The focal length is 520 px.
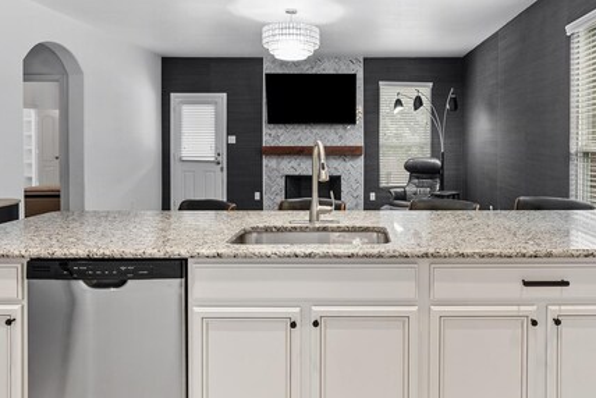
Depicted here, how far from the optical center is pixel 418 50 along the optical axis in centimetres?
702

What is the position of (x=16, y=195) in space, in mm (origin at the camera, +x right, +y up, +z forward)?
(-2482, 45, 4890)

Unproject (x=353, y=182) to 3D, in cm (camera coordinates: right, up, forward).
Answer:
(85, 25, 786)

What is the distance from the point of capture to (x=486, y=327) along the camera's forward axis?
1790 millimetres

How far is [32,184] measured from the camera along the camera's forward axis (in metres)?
8.90

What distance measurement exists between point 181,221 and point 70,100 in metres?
4.19

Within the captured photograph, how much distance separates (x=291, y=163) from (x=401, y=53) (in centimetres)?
234

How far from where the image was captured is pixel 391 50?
7.09 meters

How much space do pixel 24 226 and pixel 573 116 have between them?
139 inches

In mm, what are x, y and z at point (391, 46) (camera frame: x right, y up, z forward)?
(1267, 2056, 6768)

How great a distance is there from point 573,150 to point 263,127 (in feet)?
16.5

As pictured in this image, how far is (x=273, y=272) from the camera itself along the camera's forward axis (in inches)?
72.9

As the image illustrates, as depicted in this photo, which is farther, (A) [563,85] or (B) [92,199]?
(B) [92,199]

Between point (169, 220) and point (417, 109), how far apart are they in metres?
5.34

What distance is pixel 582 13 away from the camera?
3.39 metres

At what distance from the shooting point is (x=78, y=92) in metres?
5.94

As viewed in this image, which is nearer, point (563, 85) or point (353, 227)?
point (353, 227)

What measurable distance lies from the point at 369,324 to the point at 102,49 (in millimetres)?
5609

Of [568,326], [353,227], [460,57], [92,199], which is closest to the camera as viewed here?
[568,326]

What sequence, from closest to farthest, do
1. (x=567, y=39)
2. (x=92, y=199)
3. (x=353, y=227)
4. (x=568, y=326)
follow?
(x=568, y=326)
(x=353, y=227)
(x=567, y=39)
(x=92, y=199)

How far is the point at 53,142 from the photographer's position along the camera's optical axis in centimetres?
902

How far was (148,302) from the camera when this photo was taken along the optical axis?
190 cm

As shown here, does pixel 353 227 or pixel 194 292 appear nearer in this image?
pixel 194 292
